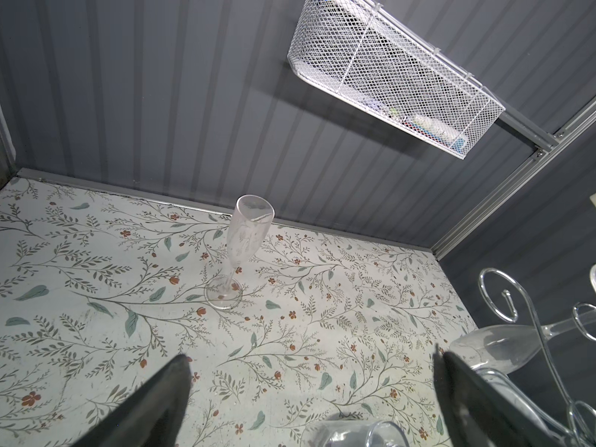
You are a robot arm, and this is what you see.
(1) the depth at the surface at 322,281? No need to be exact. Answer in a sentence.
Solution: Measured from the camera, the surface at 322,281 is 24 in away.
(2) Next, the distance between the surface at 140,233 and the surface at 225,323. No need to be exact. Answer in a sentence.
Solution: As the crow flies, the surface at 140,233 to the surface at 225,323 is 9 in.
(3) How far back from the lens is the surface at 576,260? No need to be exact. Answer in a sentence.
Solution: The range from the camera to the surface at 576,260 is 23 in.
(4) How much greater is the camera distance to the surface at 380,143 than to the surface at 223,300? No need to be exact. Answer in a sentence.
Solution: The distance from the camera to the surface at 380,143 minus the distance to the surface at 223,300 comes out to 5 in.
(5) How far is the surface at 223,300 located from the surface at 363,325? No need to be exact. Answer in a sentence.
Solution: The vector from the surface at 223,300 to the surface at 363,325 has a length of 12 in.
(6) Distance of the surface at 225,323 from the lens? No need to be exact. Answer in a sentence.
Solution: The range from the camera to the surface at 225,323 is 18 in.
(7) The surface at 363,325 is how far from the camera? No need to be exact. Answer in a sentence.
Solution: The distance between the camera and the surface at 363,325 comes out to 22 in.
(8) How far is the surface at 140,233 from me, looking through this camera? No need to be exact. Answer in a sentence.
Solution: The distance between the camera and the surface at 140,233 comes out to 20 in.
